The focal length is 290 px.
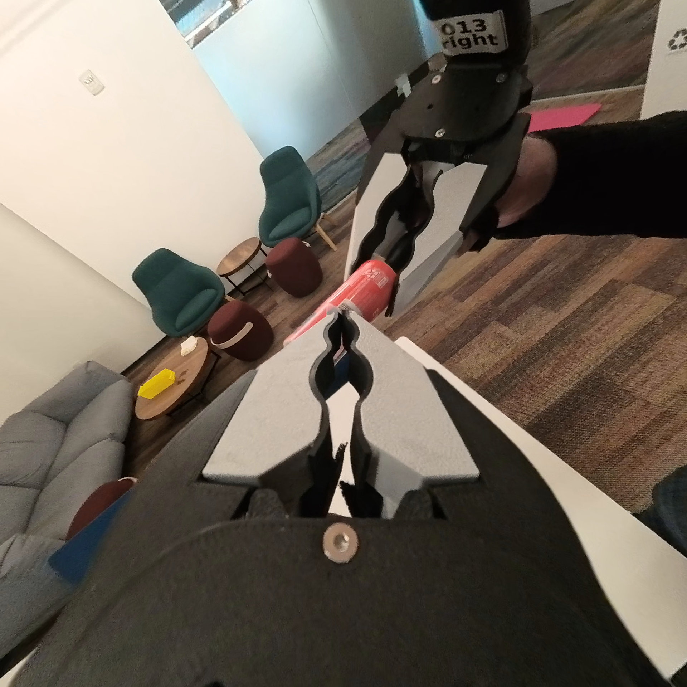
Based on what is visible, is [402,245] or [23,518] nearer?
[402,245]

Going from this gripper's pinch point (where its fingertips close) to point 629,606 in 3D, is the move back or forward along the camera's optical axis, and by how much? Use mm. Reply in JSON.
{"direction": "forward", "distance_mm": 259}

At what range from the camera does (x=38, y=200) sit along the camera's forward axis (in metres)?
2.576

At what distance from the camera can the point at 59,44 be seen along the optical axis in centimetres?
220.4

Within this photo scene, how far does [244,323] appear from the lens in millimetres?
2330

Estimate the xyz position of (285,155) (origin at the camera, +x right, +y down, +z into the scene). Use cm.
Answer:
(-60.2, -194.7, 298.5)

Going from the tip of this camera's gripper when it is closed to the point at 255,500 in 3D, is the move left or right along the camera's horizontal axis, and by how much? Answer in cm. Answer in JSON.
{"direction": "left", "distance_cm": 1.8}

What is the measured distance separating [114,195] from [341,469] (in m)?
3.457

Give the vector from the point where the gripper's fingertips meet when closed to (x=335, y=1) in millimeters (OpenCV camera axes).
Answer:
(-82, -3328, 2664)

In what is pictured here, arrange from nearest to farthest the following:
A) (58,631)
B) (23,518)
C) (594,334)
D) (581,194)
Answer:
1. (58,631)
2. (581,194)
3. (594,334)
4. (23,518)

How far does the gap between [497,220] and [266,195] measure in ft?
11.746

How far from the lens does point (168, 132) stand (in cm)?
270.1

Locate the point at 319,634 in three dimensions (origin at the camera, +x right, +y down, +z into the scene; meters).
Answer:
(-0.003, 0.040, 0.040)

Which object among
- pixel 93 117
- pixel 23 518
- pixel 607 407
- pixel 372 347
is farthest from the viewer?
pixel 93 117

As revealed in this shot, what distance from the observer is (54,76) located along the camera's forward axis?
226.7 cm

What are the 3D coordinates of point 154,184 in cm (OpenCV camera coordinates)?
(-186.3, -157.3, 284.5)

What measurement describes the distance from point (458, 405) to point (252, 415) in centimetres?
5.7

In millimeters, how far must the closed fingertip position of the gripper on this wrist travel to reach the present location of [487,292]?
1868

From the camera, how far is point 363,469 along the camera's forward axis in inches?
2.92

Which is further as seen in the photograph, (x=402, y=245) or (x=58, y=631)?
(x=402, y=245)

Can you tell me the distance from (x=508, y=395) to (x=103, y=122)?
12.330 feet

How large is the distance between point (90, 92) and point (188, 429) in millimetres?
3740

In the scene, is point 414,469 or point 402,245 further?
point 402,245

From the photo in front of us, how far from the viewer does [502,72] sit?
0.169 m

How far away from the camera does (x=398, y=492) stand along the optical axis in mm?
68

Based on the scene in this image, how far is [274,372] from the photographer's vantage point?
3.68 inches

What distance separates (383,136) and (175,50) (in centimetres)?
358.8
